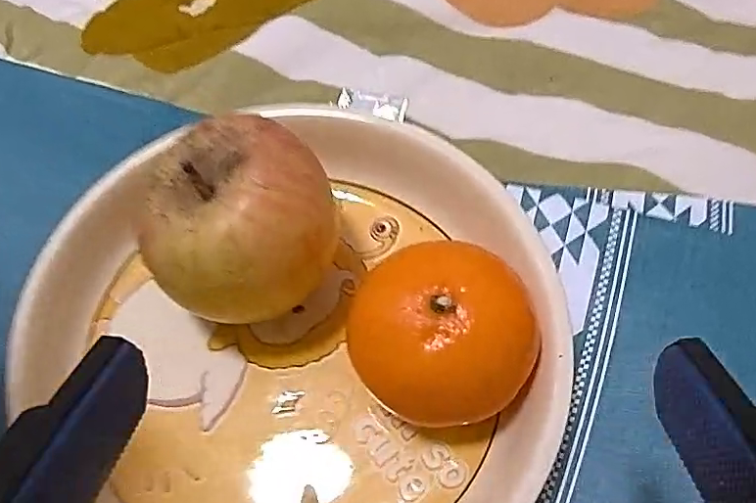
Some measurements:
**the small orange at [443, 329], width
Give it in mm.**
about 57 mm

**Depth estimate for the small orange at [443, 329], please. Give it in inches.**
about 6.5 in

